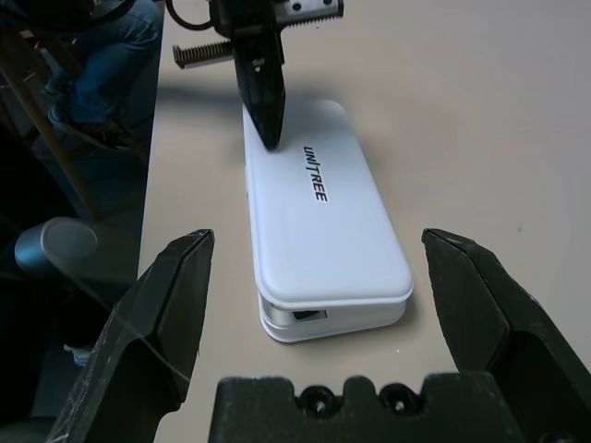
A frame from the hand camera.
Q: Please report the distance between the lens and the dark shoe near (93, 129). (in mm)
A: About 1210 mm.
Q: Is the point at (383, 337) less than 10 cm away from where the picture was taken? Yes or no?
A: no
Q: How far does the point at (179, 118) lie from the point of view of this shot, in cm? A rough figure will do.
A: About 36 cm.
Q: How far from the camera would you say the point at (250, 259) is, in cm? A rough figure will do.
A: 24 cm from the camera.
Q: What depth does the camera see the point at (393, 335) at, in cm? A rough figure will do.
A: 20 cm or so.
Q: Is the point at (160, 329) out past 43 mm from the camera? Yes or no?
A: yes
